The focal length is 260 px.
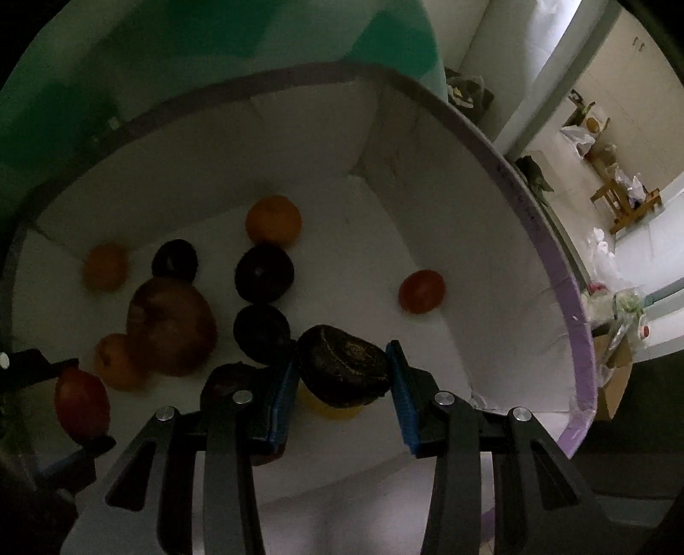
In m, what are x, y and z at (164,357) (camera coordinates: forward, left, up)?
(0.124, 0.105, -0.044)

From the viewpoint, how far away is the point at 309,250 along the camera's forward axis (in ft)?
0.680

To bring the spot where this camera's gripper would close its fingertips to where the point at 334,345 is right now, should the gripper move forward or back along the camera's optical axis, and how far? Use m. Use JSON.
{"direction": "back", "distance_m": 0.027}

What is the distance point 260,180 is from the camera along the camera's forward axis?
7.87 inches

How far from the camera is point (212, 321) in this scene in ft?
0.504

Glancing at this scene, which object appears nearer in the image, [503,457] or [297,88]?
[503,457]

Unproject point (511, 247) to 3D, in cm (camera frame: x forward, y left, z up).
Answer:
(12.7, -9.5, 2.0)

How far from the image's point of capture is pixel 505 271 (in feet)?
0.444

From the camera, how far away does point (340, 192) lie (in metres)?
0.228

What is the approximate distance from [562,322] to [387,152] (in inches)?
6.90

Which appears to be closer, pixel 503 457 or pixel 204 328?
pixel 503 457

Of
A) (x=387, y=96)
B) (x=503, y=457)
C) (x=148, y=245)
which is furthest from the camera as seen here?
(x=148, y=245)

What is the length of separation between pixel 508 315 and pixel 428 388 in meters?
0.093

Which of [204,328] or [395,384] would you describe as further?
[204,328]

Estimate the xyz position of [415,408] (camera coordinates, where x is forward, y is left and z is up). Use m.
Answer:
(0.074, -0.023, -0.040)

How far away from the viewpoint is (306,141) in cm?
18.3

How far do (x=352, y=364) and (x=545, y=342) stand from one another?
4.37 inches

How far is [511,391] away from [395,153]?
195mm

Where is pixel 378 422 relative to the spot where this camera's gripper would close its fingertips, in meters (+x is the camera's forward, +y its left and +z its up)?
(0.042, -0.024, -0.065)

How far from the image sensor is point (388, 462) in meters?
0.158

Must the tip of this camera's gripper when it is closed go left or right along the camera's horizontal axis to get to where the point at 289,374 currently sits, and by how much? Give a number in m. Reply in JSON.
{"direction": "left", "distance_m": 0.022}

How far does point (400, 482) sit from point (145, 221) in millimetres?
273

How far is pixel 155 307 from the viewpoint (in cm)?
12.6

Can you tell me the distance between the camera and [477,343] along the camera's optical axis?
0.173 metres

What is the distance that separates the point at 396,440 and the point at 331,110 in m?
0.247

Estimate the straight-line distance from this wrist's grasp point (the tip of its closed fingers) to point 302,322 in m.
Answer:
0.067

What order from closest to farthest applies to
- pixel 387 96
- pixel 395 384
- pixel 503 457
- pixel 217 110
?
1. pixel 503 457
2. pixel 395 384
3. pixel 217 110
4. pixel 387 96
